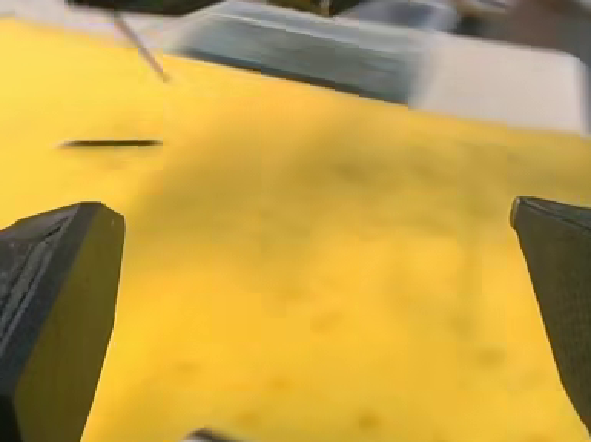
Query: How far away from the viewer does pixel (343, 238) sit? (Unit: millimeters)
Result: 282 mm
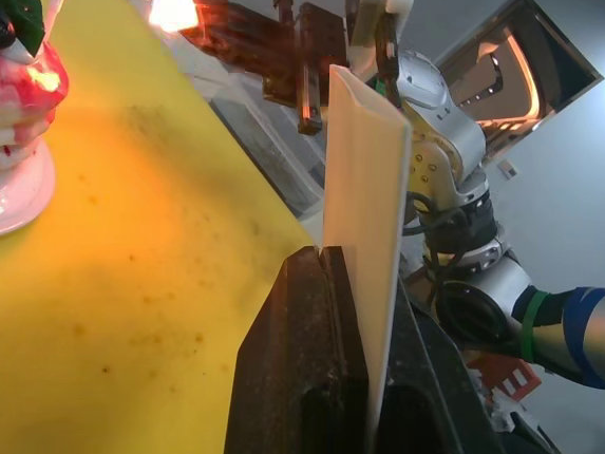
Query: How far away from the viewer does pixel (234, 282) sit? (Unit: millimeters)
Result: 308 mm
